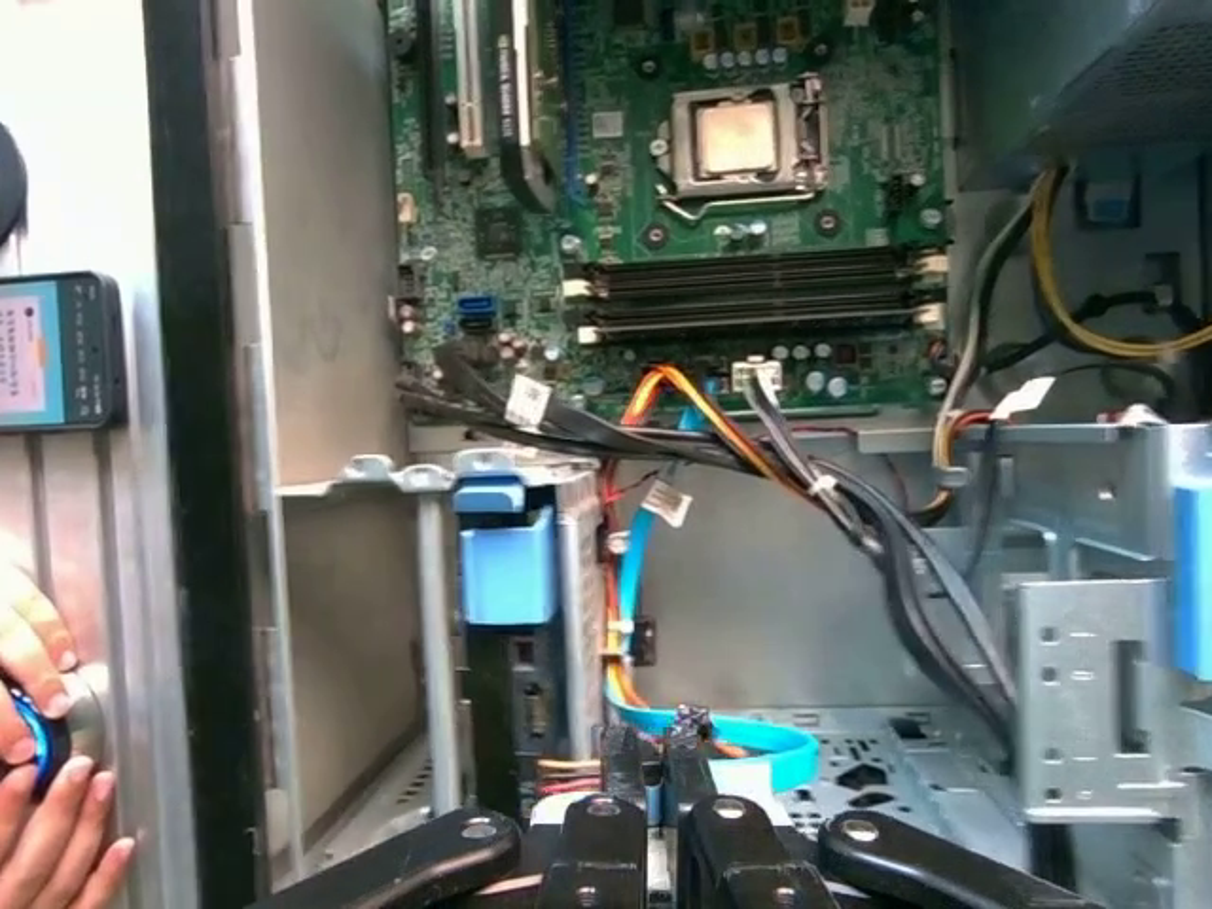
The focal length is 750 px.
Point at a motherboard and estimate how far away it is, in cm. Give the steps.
Position in the image: (695, 184)
Endpoints: (398, 208), (947, 208)
Span in the image = 947 - 398 = 549 px
True span ≈ 24.2 cm
Distance = focal length * true span / span in the image = 750 * 24.2 / 549 = 33.1 cm
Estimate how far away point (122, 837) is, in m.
0.40
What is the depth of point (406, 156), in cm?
34.5
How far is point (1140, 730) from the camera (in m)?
0.18
